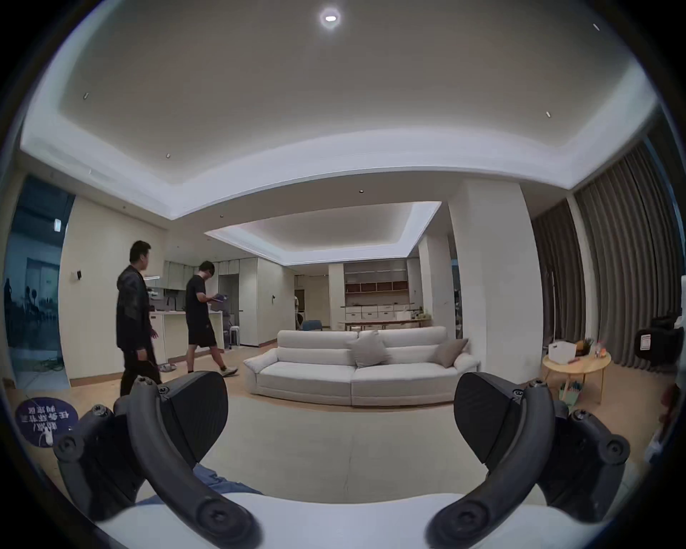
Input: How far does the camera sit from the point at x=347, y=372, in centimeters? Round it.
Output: I'd estimate 206cm.
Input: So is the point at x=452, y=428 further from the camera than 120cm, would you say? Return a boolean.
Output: false
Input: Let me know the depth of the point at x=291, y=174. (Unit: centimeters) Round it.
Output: Somewhere near 194cm.
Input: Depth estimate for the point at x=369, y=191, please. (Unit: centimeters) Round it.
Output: Around 219cm.
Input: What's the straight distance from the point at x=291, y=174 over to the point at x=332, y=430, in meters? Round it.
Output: Straight line: 2.21m.
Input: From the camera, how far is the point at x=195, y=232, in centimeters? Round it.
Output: The camera is 291cm from the point at x=195, y=232.
